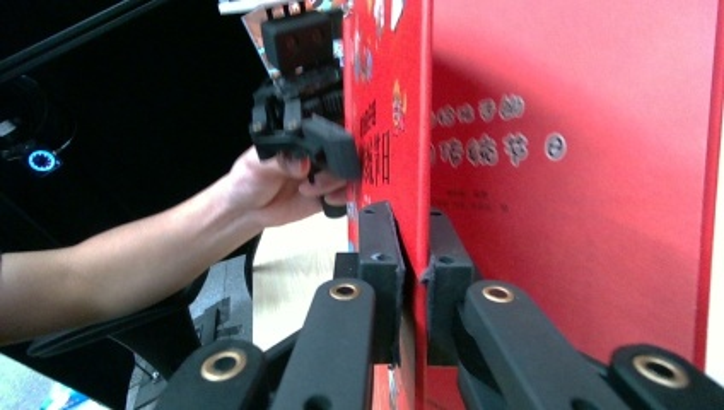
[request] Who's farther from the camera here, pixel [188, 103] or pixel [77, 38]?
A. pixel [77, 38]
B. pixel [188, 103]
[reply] B
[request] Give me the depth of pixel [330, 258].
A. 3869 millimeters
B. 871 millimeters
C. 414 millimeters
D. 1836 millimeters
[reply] C
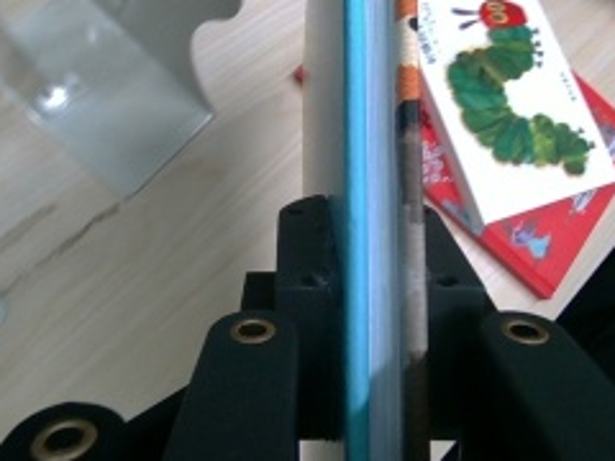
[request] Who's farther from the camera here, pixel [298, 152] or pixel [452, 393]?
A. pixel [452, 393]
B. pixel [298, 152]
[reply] B
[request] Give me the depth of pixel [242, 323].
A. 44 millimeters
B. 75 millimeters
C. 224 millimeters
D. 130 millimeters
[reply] B
